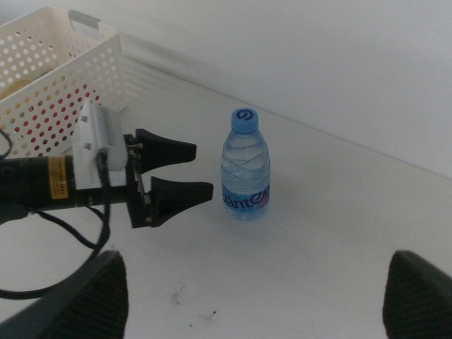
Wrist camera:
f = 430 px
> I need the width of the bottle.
about 6.1 centimeters
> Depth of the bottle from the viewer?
about 51.2 centimeters
